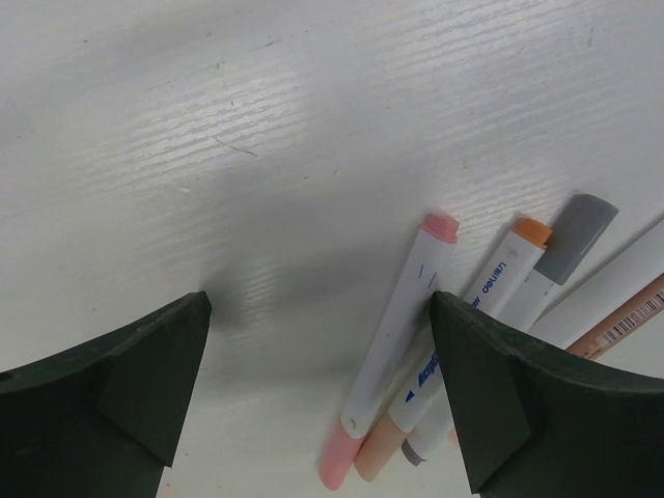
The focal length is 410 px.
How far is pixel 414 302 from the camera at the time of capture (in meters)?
0.15

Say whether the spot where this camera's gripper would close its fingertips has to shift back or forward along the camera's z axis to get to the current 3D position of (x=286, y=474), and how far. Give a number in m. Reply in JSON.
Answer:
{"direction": "forward", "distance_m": 0.028}

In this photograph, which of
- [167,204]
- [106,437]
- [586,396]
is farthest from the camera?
[167,204]

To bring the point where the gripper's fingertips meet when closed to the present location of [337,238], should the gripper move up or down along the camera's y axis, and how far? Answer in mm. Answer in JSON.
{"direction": "up", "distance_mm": 22}

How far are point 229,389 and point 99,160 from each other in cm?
9.7

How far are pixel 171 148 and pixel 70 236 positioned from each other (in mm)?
50

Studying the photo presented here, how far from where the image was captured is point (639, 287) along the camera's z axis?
13.8 cm

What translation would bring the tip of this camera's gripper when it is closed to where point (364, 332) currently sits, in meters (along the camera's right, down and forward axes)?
(0.017, 0.013, 0.004)

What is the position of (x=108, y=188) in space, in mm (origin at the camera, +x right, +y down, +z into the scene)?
(-77, -22, 136)

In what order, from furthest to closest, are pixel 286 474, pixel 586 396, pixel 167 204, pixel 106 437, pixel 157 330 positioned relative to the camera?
pixel 286 474 > pixel 167 204 > pixel 157 330 > pixel 106 437 > pixel 586 396

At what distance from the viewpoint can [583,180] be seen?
0.436 feet

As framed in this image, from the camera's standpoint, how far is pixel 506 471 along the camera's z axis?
0.09 metres

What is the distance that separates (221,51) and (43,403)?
10.3 centimetres

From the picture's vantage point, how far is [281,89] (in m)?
0.12

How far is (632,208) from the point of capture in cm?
13.6

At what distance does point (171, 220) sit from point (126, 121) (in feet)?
0.11

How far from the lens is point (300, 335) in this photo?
6.07 inches

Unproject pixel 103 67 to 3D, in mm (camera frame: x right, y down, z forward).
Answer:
(-71, -58, 124)

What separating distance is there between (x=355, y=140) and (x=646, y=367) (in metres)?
0.14

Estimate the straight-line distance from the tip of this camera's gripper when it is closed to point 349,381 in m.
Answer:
0.04

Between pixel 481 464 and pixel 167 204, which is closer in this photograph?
pixel 481 464

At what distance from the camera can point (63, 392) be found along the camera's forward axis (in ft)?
0.23

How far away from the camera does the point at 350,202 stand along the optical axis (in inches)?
5.39

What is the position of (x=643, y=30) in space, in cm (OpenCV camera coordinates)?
(9.1, -6.6, 11.8)

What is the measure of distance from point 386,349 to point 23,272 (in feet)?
0.45

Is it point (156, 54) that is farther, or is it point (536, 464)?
point (156, 54)

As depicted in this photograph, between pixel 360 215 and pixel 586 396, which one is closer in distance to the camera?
pixel 586 396
